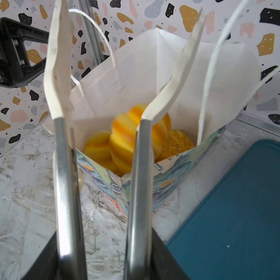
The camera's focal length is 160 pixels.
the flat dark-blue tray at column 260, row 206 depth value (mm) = 361
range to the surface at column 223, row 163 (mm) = 414
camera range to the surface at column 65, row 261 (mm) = 55
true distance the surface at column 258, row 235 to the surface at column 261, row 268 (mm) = 47
